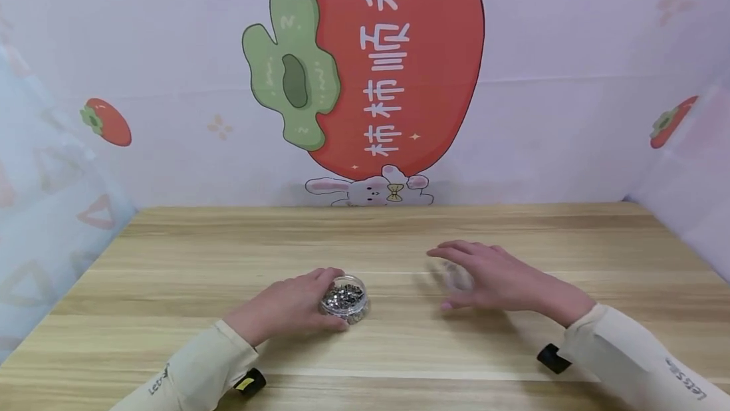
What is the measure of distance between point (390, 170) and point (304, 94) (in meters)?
0.201

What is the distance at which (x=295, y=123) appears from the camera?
50.8 centimetres

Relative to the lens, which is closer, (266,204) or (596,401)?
(596,401)

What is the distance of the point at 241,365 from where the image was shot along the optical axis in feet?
1.002

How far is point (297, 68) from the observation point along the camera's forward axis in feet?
1.481

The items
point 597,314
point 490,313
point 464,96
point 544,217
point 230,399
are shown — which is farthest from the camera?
point 544,217

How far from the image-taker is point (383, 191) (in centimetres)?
60.1

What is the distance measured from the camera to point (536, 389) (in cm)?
35.5

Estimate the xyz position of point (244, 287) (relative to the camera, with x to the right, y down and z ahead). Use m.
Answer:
(-0.186, 0.141, 0.470)

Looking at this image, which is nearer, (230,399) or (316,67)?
(230,399)

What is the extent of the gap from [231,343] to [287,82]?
0.394 m

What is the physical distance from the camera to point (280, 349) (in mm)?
394

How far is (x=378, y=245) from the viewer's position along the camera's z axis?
21.70 inches

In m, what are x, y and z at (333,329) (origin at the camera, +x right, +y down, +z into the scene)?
(-0.041, 0.182, 0.401)

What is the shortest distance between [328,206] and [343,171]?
10.8 cm

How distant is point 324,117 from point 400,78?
0.430 feet

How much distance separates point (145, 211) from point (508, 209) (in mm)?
716

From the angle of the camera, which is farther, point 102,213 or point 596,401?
point 102,213

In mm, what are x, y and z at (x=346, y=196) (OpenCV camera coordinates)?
(-37, -18, 613)

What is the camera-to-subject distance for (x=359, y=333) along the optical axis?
0.416m

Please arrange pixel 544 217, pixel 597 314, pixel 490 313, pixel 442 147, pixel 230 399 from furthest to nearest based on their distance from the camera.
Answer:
pixel 544 217, pixel 442 147, pixel 490 313, pixel 230 399, pixel 597 314

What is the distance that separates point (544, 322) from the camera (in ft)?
1.374

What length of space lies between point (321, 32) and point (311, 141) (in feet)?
0.563
